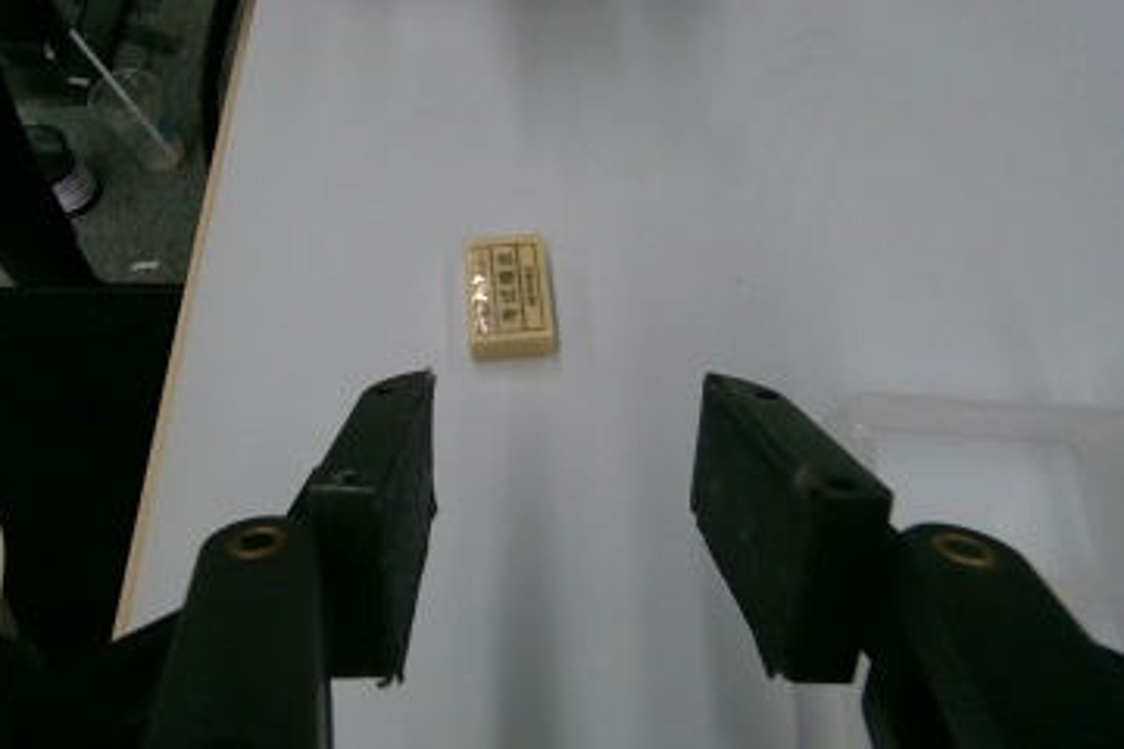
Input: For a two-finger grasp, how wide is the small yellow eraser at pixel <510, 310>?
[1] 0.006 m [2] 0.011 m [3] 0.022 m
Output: 3
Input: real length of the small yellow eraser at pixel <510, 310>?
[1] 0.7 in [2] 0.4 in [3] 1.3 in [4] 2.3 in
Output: 3
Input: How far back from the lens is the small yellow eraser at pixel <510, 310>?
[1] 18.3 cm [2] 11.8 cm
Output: 1
